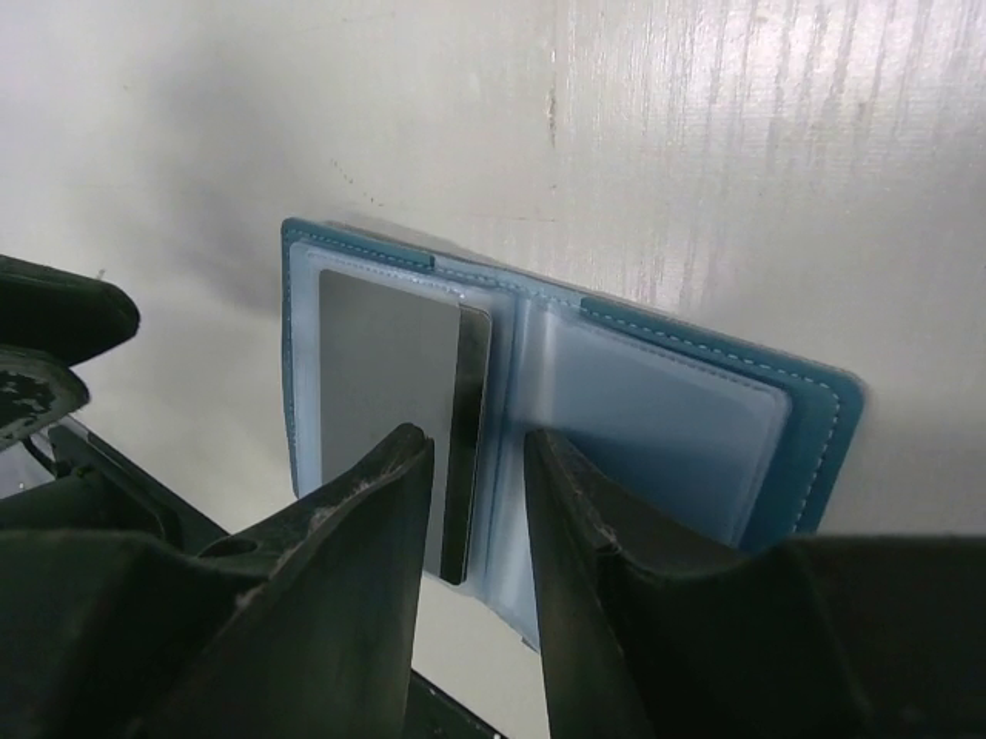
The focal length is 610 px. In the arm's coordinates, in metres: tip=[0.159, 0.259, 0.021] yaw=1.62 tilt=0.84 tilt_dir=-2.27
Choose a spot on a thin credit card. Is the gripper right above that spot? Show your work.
Thin credit card: at (402, 354)
Where the gripper would land: (493, 432)
Gap right in the image ~ -0.028 m
Gap up in the image ~ 0.015 m
Image right, in the arm's axes = (cos(yaw), sin(yaw)) = (cos(1.62), sin(1.62)) = (-0.049, 0.999)
Image up, in the arm's axes = (-sin(yaw), cos(yaw)) = (-0.999, -0.049)
Move = gap right * image right + gap up * image up = -0.028 * (-0.049, 0.999) + 0.015 * (-0.999, -0.049) = (-0.014, -0.029) m
Goal = tip + move = (0.159, 0.259) + (-0.014, -0.029) = (0.145, 0.230) m
Distance to move = sqrt((-0.014)**2 + (-0.029)**2) = 0.032 m
Lined up (within 0.02 m)? 0.032 >= 0.02, so no
